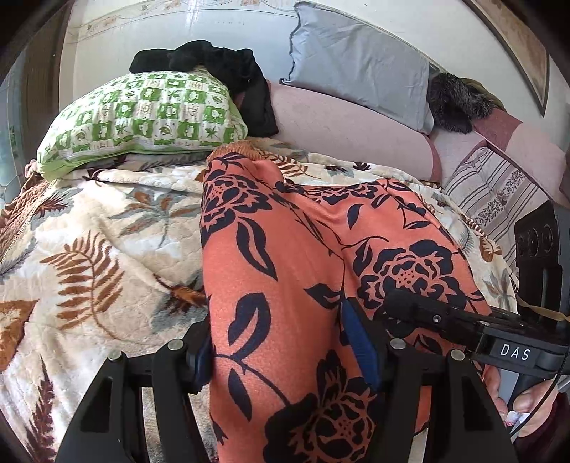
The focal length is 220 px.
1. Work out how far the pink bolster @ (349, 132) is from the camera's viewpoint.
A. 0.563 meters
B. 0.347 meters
A. 0.563 meters
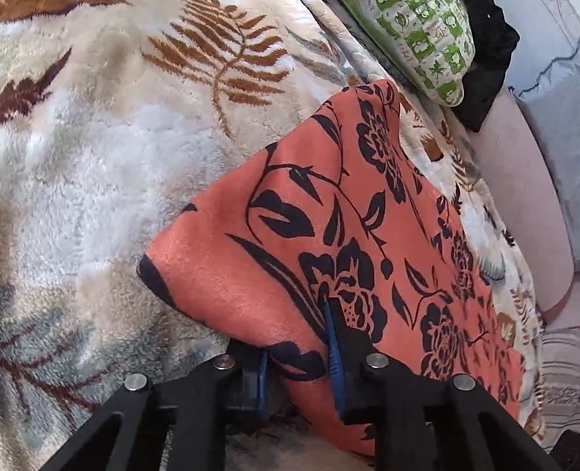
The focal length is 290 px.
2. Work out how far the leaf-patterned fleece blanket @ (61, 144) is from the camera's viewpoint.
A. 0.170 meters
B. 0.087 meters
B. 0.087 meters
